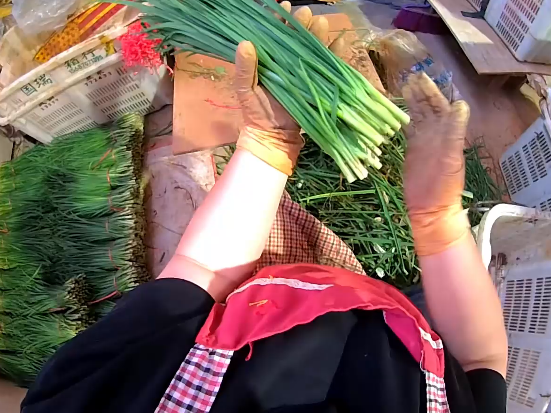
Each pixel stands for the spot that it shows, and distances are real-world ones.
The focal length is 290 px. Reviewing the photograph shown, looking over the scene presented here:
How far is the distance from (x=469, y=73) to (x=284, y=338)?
1.351 m

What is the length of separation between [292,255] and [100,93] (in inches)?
30.50

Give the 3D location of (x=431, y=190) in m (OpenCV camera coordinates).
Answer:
(0.148, -0.012, 0.244)

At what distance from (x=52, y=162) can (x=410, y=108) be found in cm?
116.6

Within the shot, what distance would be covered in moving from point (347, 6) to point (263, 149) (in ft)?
4.164

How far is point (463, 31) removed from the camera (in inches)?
28.83

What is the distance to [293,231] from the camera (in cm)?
47.1

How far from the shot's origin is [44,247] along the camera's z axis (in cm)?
77.9

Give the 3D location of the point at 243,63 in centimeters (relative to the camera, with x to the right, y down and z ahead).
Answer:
(-2.6, -12.7, 23.3)

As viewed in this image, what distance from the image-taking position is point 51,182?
32.45 inches

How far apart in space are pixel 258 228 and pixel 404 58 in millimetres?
907

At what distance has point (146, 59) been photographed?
0.606 metres

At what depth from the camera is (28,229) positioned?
2.569ft

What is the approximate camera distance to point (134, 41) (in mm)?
545

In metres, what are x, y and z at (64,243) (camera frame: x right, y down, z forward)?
(-0.703, 0.141, 0.780)

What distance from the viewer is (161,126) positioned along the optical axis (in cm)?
98.5

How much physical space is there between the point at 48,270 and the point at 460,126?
115.4cm

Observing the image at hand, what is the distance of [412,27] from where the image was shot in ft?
3.221
